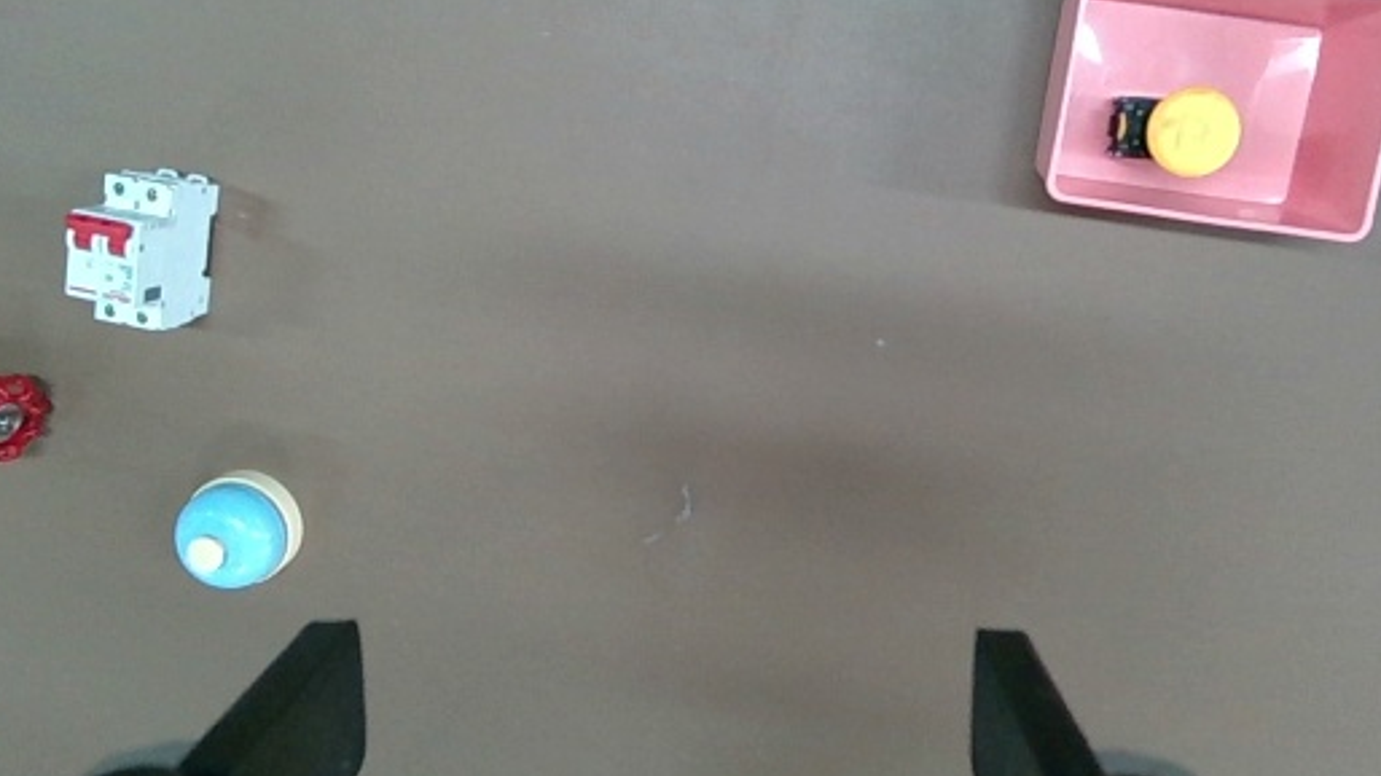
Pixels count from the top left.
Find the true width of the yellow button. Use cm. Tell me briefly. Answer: The true width of the yellow button is 4.0cm.
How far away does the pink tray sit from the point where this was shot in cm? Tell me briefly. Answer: From the viewpoint of this photo, the pink tray is 51.1cm away.
